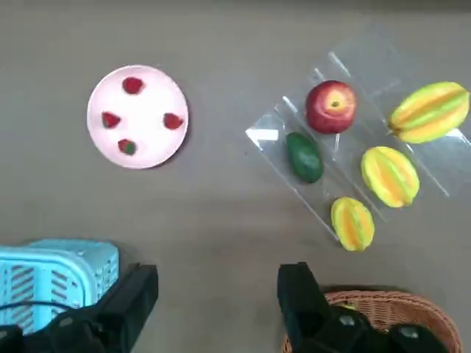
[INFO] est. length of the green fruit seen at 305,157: 95mm
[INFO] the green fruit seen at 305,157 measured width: 57mm
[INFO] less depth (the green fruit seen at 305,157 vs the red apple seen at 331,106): the red apple
